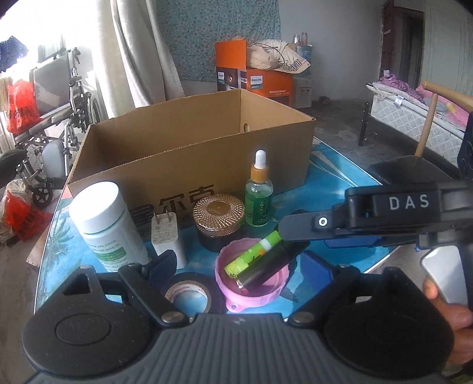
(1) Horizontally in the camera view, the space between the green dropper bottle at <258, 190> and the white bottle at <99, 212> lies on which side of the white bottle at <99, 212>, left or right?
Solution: right
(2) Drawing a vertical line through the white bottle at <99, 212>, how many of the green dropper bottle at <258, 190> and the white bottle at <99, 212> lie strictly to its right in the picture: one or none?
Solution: one
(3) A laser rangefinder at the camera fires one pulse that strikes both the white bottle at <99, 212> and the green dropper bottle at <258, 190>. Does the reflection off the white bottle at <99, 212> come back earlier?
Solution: yes
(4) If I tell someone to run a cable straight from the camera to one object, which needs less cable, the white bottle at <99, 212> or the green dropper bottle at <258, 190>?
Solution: the white bottle
